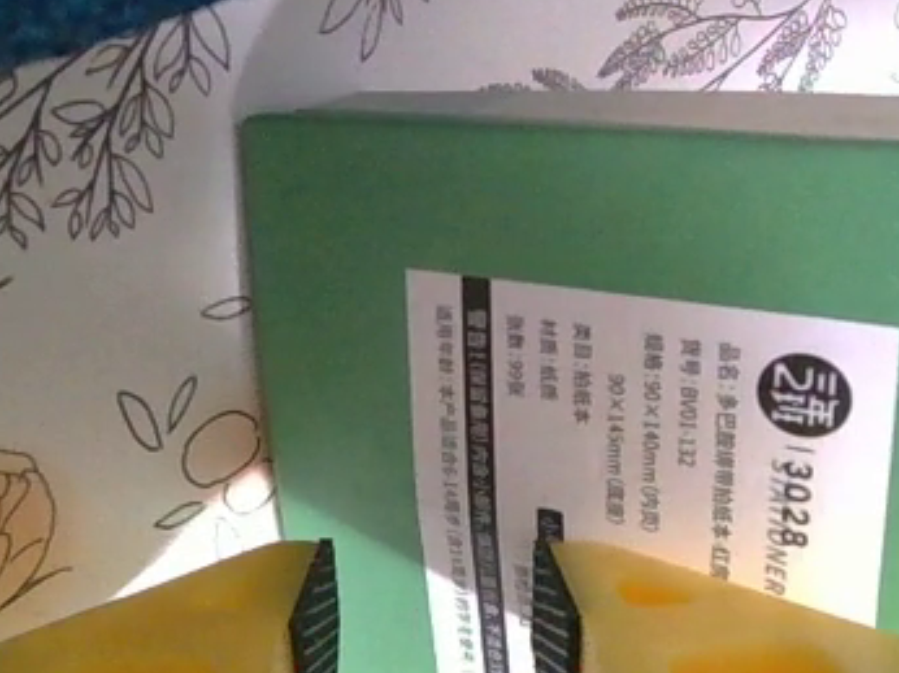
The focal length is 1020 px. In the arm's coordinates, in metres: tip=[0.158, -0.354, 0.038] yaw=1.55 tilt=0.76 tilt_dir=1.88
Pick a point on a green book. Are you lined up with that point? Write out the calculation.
Green book: pixel (882, 362)
Where the gripper would land, going straight down: (393, 551)
Offset right in the picture ~ 0.015 m
Offset up in the picture ~ 0.026 m
Picture right, in the arm's axes = (cos(yaw), sin(yaw)) = (cos(1.55), sin(1.55)) = (0.021, 1.000)
Picture up, in the arm's axes = (-sin(yaw), cos(yaw)) = (-1.000, 0.021)
Move = offset right * picture right + offset up * picture up = 0.015 * (0.021, 1.000) + 0.026 * (-1.000, 0.021) = (-0.026, 0.016) m
New position = tip + move = (0.158, -0.354) + (-0.026, 0.016) = (0.132, -0.338) m
Length of the move = sqrt((-0.026)**2 + 0.016**2) = 0.031 m
Lined up (within 0.02 m)? 0.031 >= 0.02, so no
